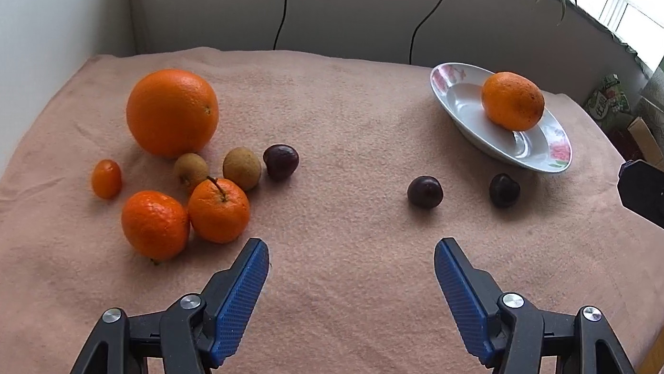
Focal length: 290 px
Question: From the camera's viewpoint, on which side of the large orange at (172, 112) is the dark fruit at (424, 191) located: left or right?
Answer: right

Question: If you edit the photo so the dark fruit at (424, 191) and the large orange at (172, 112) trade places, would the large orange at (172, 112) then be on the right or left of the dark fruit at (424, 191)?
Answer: right

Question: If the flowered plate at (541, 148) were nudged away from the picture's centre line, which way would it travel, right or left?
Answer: right

